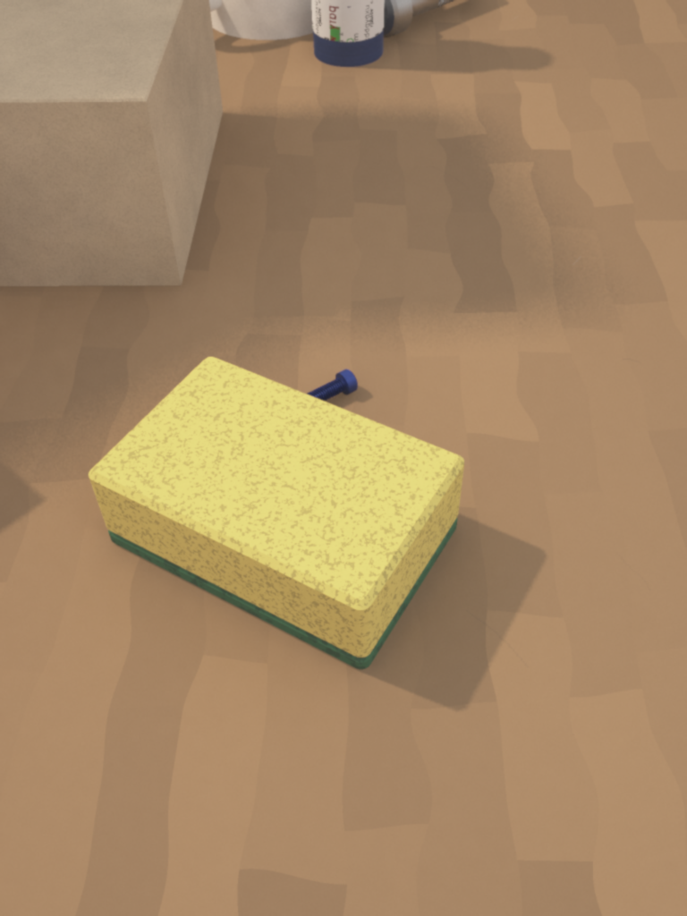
[request] What's the range from the camera to the sponge at pixel 283,505?
[reply] 262 millimeters
[request] Give the 3D distance separating point 483,670 and point 298,113.
[reply] 353 millimeters
[request] Estimate the real-world distance between the sponge at pixel 283,505 and point 655,21.
[reply] 480 millimeters
